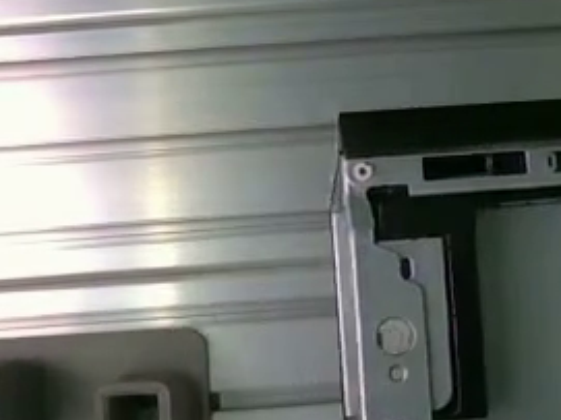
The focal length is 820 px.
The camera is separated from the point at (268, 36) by 38.5cm.
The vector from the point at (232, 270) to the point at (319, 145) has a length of 6.9cm.
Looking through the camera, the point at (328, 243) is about 37.4cm away.
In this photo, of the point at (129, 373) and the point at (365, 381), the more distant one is the point at (129, 373).
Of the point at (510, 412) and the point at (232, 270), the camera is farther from the point at (232, 270).
